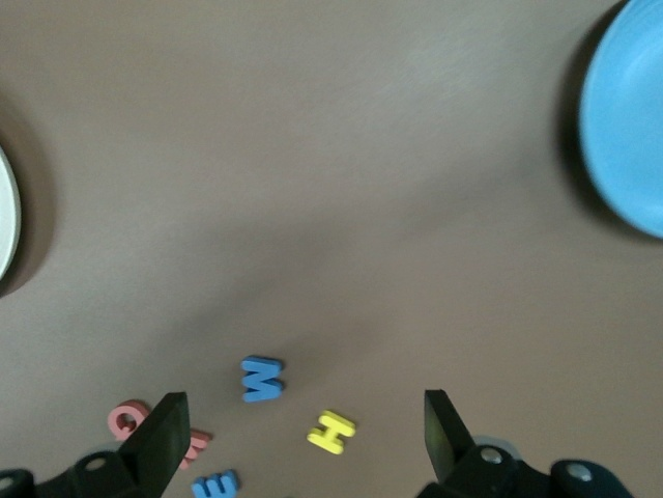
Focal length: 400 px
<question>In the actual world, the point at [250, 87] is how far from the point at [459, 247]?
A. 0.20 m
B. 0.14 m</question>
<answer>A</answer>
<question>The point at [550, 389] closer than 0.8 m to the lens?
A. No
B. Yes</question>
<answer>B</answer>
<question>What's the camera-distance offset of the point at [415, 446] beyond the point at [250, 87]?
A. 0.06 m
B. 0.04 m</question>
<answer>A</answer>
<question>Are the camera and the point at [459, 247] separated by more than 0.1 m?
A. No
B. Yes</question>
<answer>B</answer>
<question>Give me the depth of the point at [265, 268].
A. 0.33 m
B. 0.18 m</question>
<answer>A</answer>
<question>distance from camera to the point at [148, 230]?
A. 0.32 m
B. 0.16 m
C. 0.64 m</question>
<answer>A</answer>
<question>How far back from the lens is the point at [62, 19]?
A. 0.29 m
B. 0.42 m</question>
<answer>A</answer>
